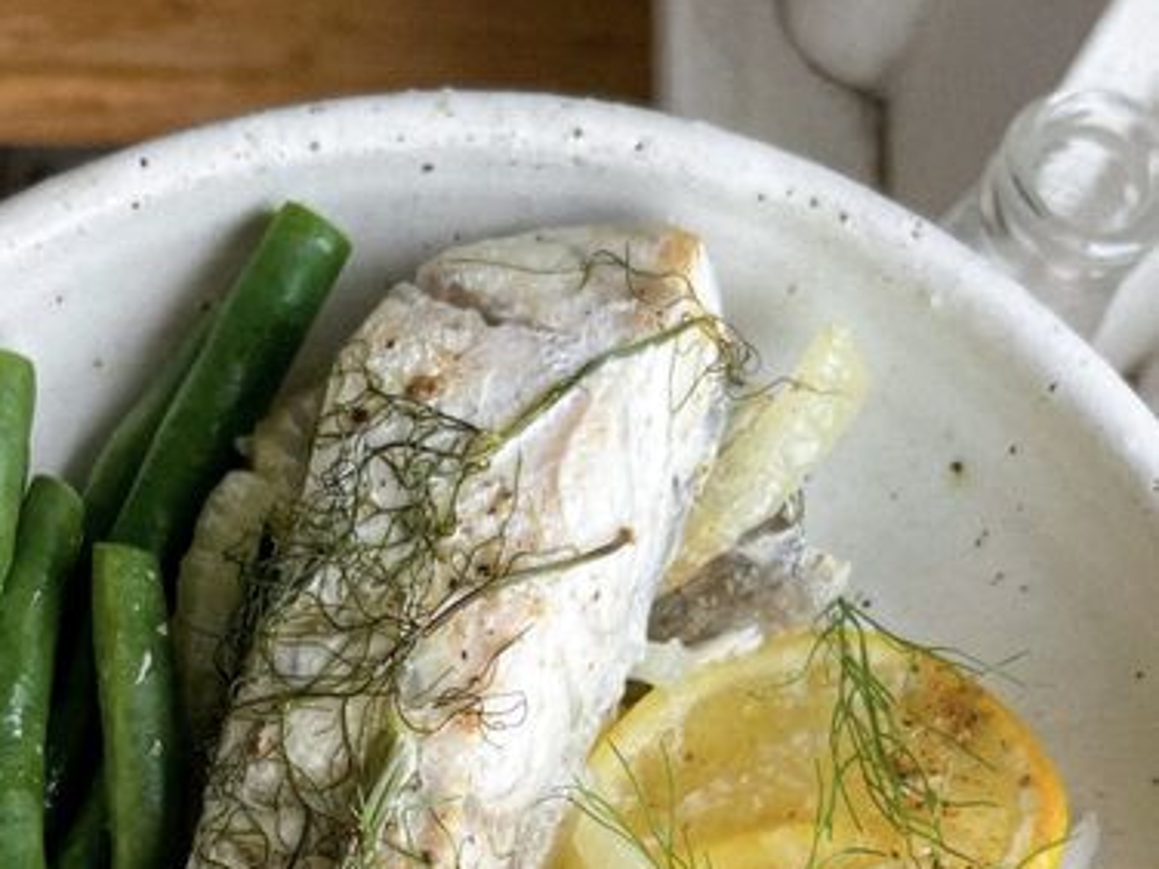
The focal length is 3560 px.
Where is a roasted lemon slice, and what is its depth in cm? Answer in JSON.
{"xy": [833, 781], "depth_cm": 43.5}
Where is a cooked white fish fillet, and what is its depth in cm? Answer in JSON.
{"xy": [331, 848], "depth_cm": 42.1}
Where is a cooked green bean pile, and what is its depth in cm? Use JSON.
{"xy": [1, 852], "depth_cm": 43.1}
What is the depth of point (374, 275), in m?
0.45
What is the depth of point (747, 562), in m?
0.45
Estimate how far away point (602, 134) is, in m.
0.43
